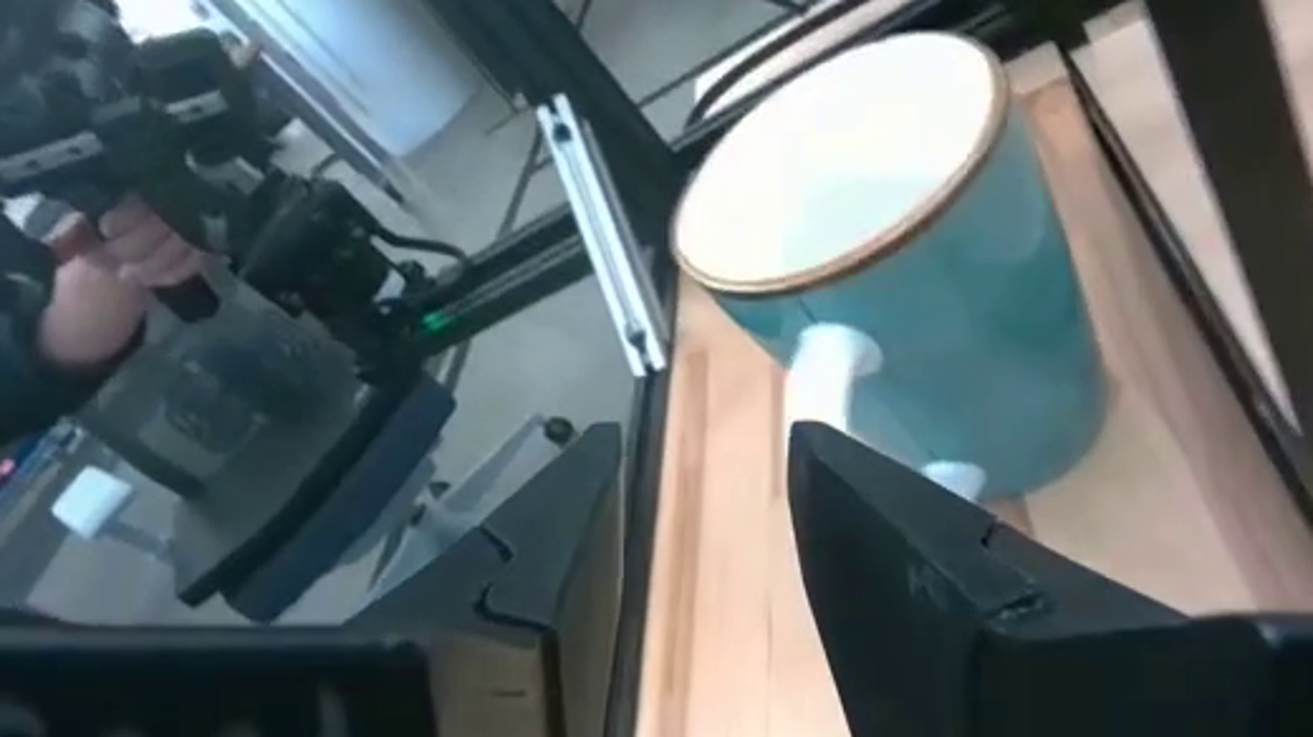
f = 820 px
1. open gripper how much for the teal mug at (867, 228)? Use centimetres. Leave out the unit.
8
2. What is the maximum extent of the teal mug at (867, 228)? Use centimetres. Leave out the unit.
14
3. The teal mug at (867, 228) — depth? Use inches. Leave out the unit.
7
